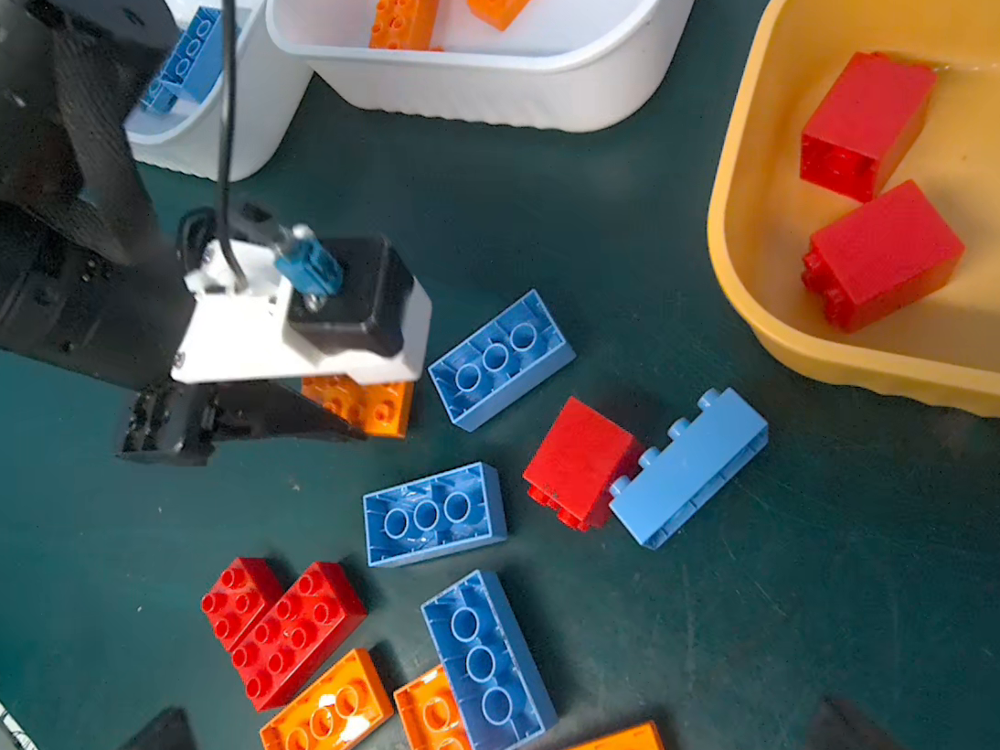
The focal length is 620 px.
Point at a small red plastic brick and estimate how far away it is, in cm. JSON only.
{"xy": [864, 125], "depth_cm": 24.7}
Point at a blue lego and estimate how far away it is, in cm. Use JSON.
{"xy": [657, 499], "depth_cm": 23.9}
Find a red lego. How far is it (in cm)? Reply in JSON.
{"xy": [882, 255], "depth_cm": 23.2}
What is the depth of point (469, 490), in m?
0.294
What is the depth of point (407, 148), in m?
0.385
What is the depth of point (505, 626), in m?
0.261
